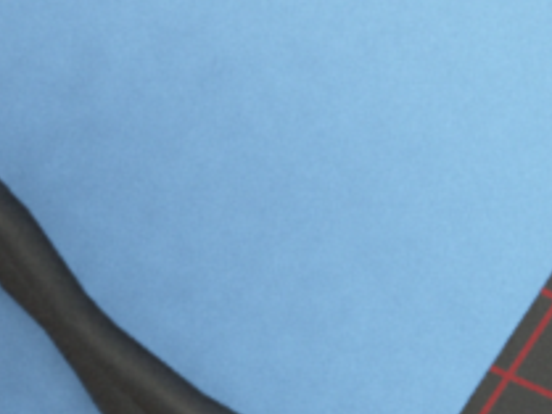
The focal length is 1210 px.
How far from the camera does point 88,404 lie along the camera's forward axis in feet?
0.501

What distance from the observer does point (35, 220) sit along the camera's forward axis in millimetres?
139

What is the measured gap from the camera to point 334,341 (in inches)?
5.91

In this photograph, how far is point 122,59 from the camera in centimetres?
13.6
